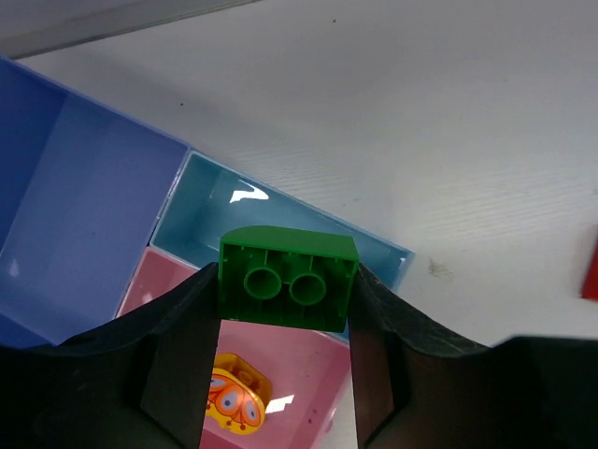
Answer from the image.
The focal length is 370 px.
Query: Depth reading at the point at 336,80?
Result: 31.6 centimeters
Query: Depth reading at the point at 249,238?
Result: 12.8 centimeters
Query: What is the distance between the camera and the point at 169,428?
Result: 8.7 centimeters
Query: What depth would a depth sensor at the camera report for the point at 82,311?
Result: 33.7 centimeters
Query: Checking: how far is the point at 232,150 from my camera right now?
Result: 32.5 centimeters
